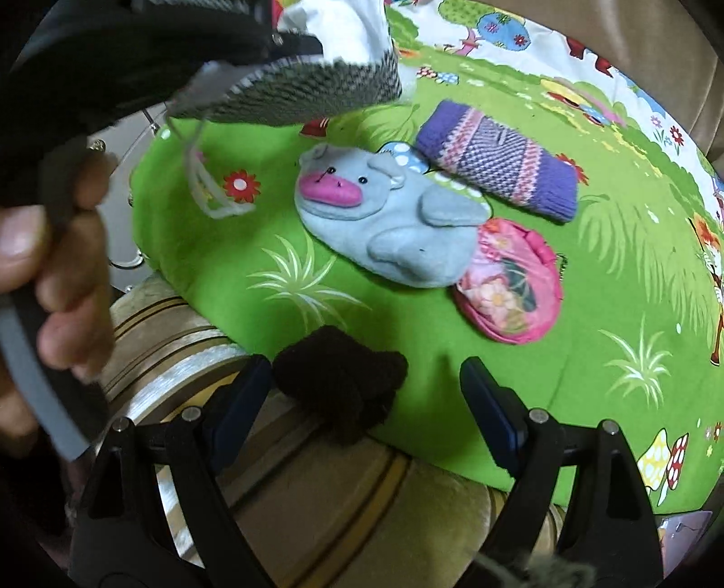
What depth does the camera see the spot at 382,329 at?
14.8 cm.
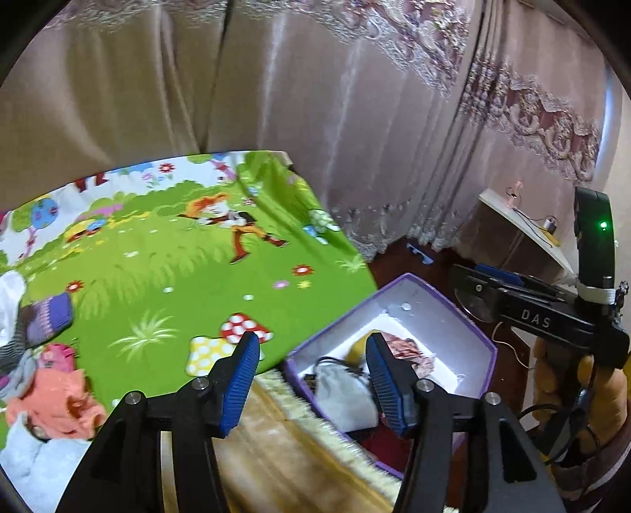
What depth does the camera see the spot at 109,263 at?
30.8 cm.
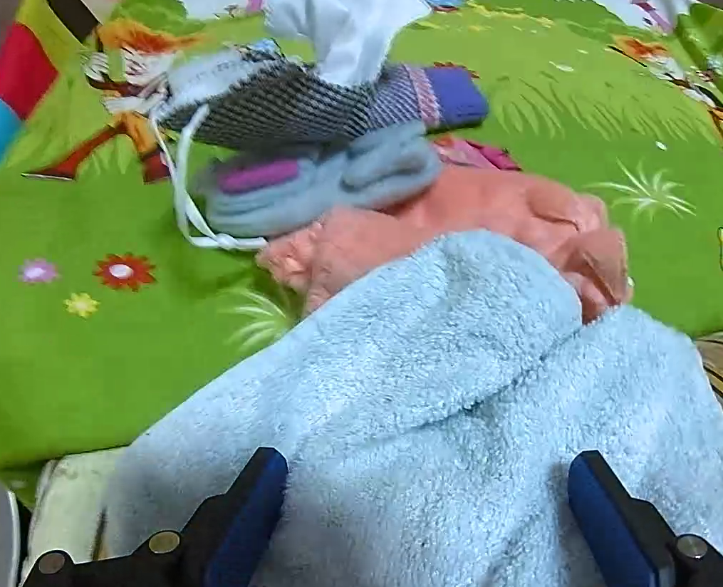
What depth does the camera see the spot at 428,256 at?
14.5 cm.
